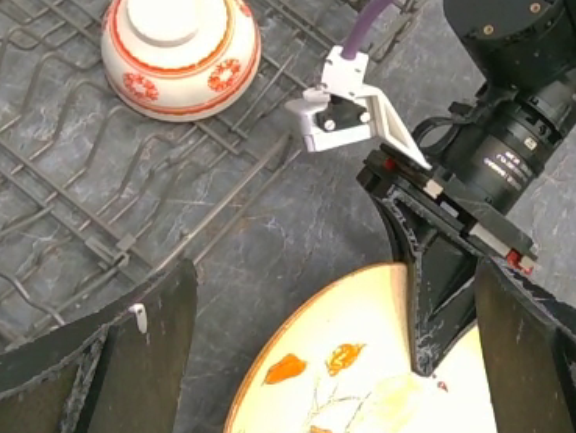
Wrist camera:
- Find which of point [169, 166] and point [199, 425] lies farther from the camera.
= point [169, 166]
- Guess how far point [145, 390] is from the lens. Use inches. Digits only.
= 4.5
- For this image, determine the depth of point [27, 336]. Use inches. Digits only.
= 14.6
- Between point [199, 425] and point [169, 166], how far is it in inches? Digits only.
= 6.8
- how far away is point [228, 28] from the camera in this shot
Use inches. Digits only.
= 16.2
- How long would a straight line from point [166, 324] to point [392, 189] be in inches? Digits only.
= 8.3
